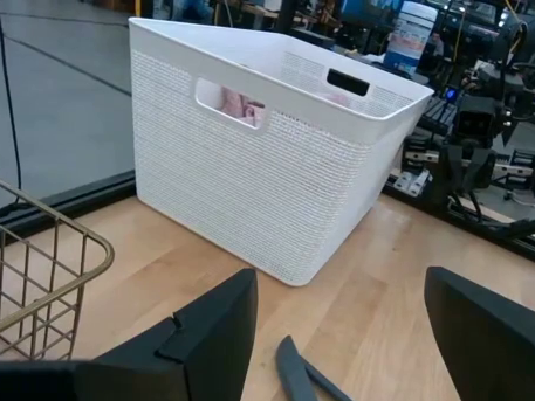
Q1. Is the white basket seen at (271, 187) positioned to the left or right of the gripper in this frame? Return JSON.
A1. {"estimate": "left"}

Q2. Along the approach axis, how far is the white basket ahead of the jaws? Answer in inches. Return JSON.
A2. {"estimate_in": 10.9}

